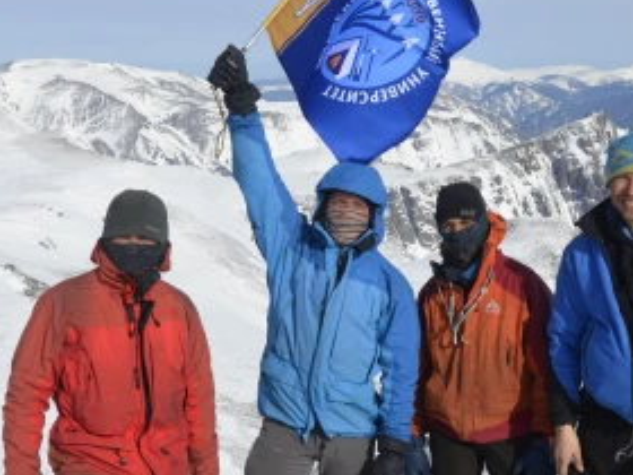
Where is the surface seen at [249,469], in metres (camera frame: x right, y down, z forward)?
(-0.50, 1.76, 7.30)

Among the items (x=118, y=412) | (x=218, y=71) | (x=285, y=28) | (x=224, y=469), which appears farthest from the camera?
(x=224, y=469)

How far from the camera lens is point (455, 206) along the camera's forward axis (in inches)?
277

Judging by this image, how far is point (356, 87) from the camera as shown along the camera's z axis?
394 inches

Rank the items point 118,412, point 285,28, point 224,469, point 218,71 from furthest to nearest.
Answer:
point 224,469
point 285,28
point 218,71
point 118,412

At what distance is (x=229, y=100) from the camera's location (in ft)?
25.2

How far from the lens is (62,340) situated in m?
6.42

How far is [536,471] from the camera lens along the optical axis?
7036 millimetres

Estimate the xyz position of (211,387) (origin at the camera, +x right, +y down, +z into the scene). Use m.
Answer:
(-0.76, 1.09, 6.99)

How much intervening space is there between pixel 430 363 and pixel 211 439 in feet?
5.77

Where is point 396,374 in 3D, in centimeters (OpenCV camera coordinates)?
(59, 100, 700)

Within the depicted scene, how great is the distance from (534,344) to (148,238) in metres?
2.92

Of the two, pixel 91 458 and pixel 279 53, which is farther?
pixel 279 53

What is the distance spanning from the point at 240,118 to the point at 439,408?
2.74 metres

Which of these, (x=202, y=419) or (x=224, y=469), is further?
(x=224, y=469)

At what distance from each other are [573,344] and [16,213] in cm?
7468

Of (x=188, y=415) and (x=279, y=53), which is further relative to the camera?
(x=279, y=53)

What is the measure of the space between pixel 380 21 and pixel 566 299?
462 cm

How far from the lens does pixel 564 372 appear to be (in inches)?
268

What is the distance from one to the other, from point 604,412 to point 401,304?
165cm

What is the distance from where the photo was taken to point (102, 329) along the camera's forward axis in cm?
641

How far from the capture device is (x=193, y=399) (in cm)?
679

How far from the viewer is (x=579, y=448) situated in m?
6.79
